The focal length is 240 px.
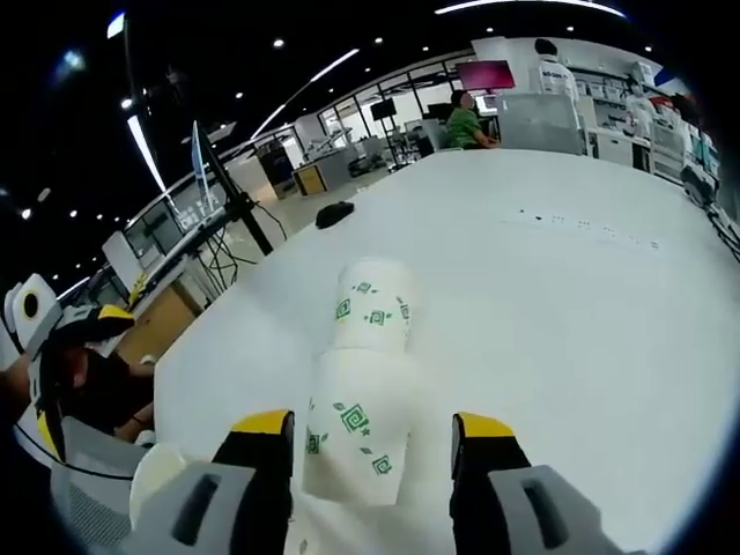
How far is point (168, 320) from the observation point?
4.288 feet

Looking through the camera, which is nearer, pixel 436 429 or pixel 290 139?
pixel 436 429

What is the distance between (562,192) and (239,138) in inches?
259.63

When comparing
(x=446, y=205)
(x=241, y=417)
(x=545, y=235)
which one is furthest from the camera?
(x=446, y=205)

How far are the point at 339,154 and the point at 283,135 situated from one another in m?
1.958

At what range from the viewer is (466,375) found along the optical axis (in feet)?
0.553

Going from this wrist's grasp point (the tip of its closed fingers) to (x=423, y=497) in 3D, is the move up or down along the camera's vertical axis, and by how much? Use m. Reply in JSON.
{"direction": "down", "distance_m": 0.070}

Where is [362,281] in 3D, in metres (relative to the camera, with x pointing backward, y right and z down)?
(-0.189, -0.007, -0.012)

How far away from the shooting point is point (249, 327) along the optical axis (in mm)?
323

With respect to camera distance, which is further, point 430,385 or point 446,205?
point 446,205

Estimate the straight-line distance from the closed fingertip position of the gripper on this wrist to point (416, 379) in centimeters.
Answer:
6.0

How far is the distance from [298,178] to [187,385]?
5222 mm

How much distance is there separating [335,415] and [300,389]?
114mm

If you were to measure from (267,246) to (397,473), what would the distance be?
2.427ft

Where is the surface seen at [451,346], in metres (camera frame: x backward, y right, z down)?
(-0.194, 0.067, 0.041)

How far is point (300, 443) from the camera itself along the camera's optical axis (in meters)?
0.165

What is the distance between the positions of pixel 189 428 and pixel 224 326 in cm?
19.0

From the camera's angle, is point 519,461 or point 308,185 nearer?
point 519,461

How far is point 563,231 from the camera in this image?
248mm

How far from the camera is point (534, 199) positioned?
0.338 metres

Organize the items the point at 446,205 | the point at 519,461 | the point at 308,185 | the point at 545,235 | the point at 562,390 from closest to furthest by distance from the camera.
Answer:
the point at 519,461 → the point at 562,390 → the point at 545,235 → the point at 446,205 → the point at 308,185

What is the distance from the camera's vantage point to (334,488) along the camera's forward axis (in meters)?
0.090

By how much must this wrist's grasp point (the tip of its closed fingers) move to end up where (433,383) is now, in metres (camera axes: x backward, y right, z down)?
(-0.046, 0.036, 0.011)

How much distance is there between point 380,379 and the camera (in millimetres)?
125

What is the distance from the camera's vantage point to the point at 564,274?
0.199m

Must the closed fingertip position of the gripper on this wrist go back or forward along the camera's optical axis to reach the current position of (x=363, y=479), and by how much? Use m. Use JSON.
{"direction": "back", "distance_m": 0.036}

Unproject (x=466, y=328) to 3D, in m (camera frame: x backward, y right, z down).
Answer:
(-0.201, 0.083, 0.028)
